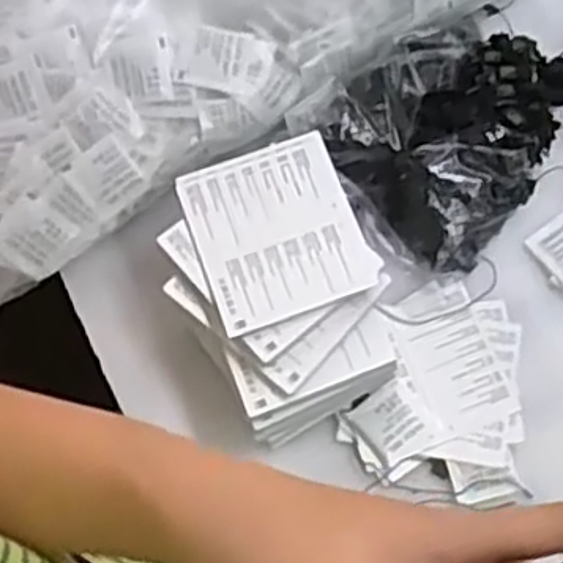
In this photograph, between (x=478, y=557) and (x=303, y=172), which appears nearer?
(x=478, y=557)

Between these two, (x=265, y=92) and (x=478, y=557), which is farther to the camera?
(x=265, y=92)

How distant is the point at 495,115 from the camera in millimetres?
583

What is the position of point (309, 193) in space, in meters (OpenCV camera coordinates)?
(0.017, -0.052, 0.558)

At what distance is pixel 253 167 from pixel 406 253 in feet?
0.368

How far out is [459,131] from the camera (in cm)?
58.3

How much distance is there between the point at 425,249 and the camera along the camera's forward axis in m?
0.590

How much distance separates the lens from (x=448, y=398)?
1.840 feet

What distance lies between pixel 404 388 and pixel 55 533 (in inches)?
11.62

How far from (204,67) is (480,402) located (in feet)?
0.869

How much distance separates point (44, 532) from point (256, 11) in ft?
1.253

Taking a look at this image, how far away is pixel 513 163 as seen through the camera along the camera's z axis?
0.586m

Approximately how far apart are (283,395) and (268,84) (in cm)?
19.7

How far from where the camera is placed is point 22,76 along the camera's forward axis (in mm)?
573

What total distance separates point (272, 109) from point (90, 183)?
0.398 ft

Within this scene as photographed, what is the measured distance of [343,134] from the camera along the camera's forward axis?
0.584 meters

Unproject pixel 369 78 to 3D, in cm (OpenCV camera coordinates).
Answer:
(5.6, -12.8, 59.1)

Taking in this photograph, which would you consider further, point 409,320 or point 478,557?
point 409,320

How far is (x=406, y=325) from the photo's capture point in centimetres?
58.3

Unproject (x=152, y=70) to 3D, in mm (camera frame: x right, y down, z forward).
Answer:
(-78, -128, 575)

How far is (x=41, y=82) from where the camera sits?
0.571 metres
